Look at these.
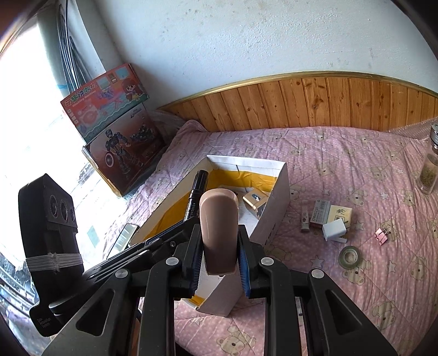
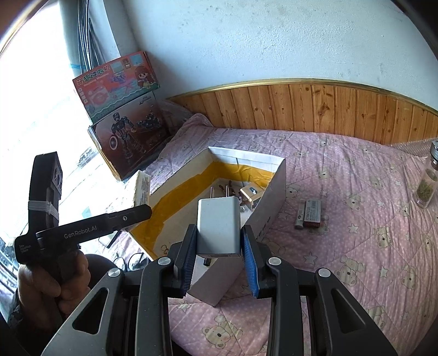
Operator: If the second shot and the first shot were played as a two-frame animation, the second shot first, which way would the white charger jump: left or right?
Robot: Right
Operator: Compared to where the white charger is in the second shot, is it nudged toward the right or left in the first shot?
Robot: Right
